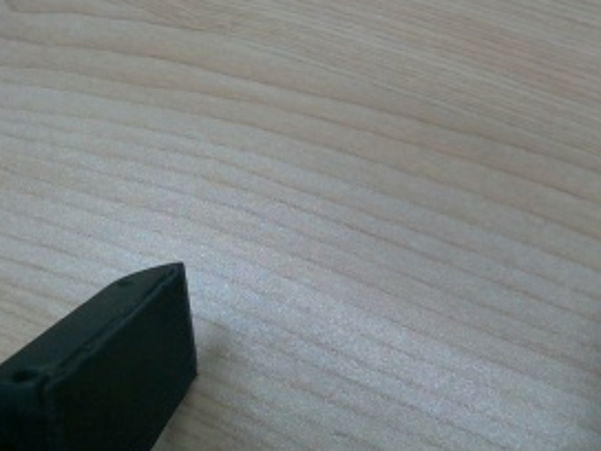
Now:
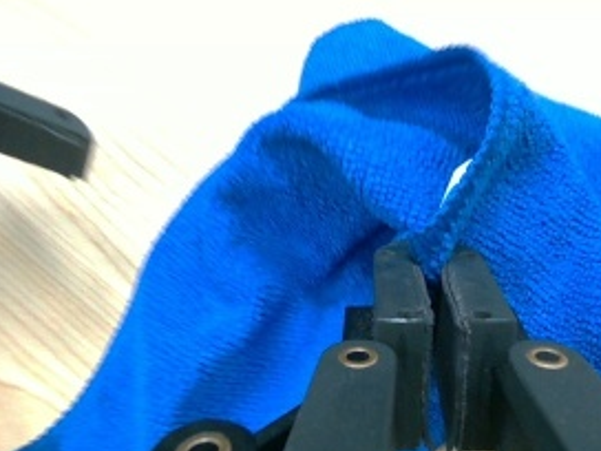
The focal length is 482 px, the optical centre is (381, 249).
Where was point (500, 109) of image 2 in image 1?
out of view
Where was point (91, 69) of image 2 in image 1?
out of view
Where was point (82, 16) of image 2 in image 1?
out of view
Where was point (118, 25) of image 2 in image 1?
out of view
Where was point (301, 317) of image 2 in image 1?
out of view
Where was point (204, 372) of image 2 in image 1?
out of view
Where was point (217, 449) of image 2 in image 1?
on the gripper
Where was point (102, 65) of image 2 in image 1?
out of view
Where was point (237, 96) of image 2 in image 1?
out of view
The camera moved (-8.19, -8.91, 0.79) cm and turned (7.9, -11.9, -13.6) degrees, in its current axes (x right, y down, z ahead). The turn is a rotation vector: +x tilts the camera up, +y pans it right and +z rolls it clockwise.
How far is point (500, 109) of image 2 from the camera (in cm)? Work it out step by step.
Match in image 1: out of view, so can't triangulate
Depth by eye: about 9.9 cm
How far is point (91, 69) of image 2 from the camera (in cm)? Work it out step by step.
Match in image 1: out of view, so can't triangulate
Depth by eye: about 26.0 cm
